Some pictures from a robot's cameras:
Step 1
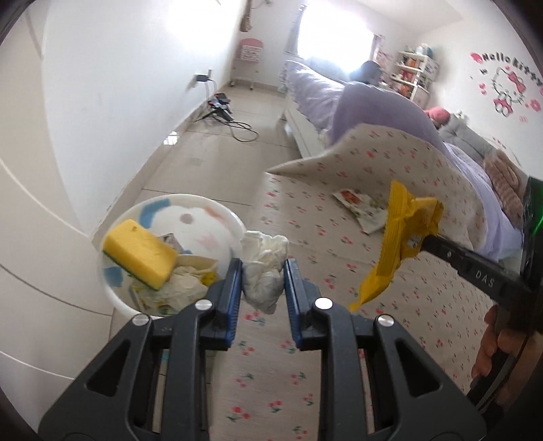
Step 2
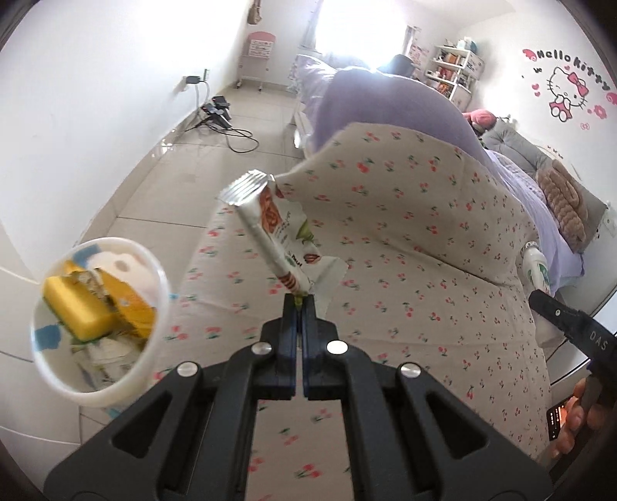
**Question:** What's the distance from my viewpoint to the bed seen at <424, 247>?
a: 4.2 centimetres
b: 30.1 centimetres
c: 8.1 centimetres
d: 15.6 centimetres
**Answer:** b

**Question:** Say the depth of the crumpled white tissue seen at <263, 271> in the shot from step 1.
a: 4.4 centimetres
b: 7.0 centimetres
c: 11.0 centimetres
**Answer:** c

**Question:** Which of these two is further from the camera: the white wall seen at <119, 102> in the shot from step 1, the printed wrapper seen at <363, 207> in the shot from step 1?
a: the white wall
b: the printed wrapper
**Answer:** a

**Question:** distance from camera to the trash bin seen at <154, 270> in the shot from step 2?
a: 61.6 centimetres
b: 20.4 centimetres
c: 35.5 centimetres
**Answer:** b

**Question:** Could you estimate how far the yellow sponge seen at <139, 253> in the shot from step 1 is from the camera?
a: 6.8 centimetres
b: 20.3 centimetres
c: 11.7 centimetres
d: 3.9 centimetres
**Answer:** b

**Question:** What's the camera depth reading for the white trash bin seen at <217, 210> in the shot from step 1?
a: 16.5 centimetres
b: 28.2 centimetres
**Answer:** b

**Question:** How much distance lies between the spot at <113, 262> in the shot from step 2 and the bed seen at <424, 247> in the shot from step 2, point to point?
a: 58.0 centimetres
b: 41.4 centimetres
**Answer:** b

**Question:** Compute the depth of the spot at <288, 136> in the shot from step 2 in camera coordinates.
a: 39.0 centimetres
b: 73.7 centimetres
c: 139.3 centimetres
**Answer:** c

